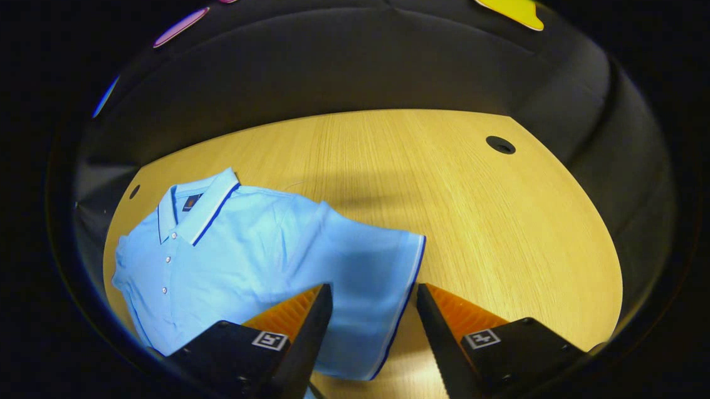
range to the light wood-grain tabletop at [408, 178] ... 20.6 cm.
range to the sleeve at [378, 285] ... 14.0 cm.
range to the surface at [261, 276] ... 14.9 cm.
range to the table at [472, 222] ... 16.0 cm.
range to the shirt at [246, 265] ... 15.5 cm.
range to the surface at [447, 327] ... 7.7 cm.
